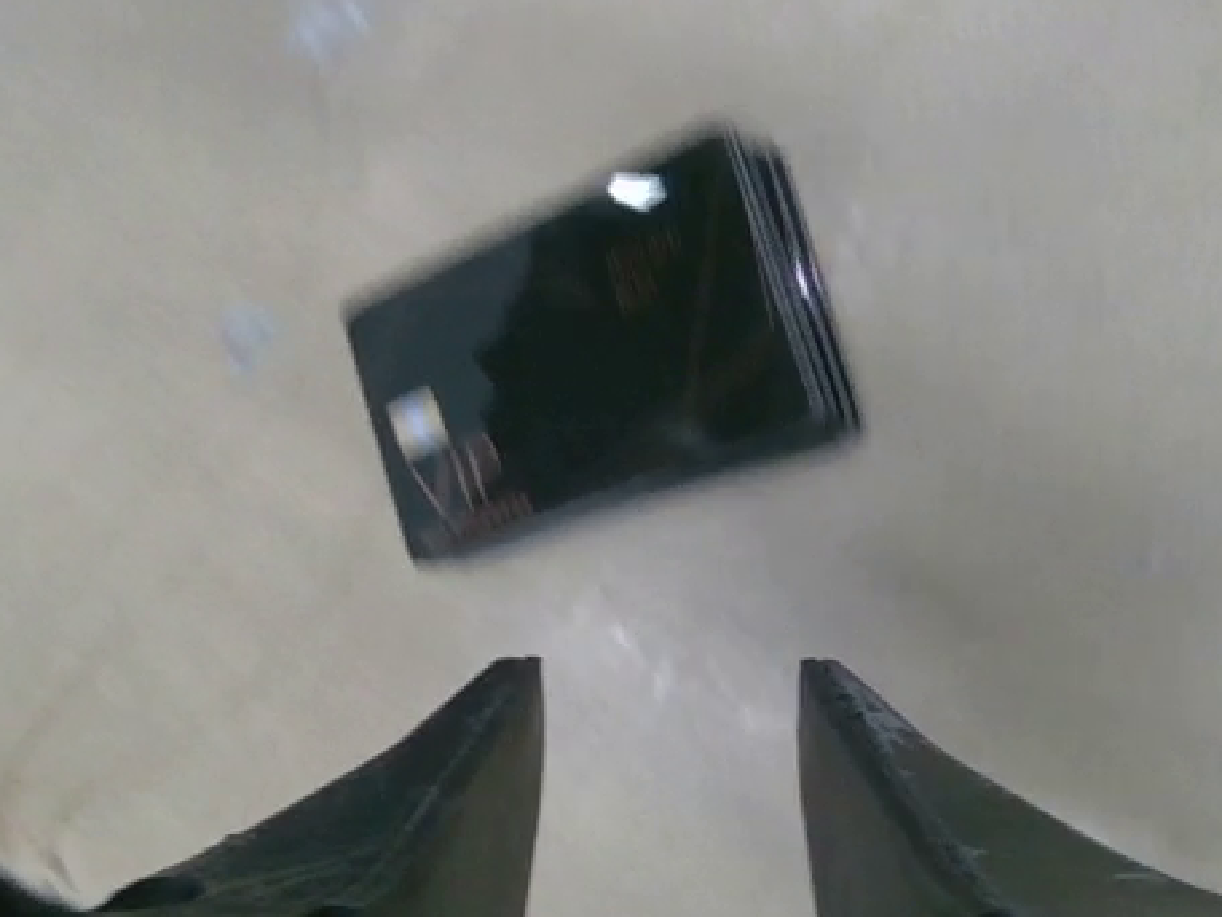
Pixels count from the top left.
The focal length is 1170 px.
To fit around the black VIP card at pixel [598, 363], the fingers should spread 5cm.
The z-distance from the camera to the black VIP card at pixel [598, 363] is 21cm.
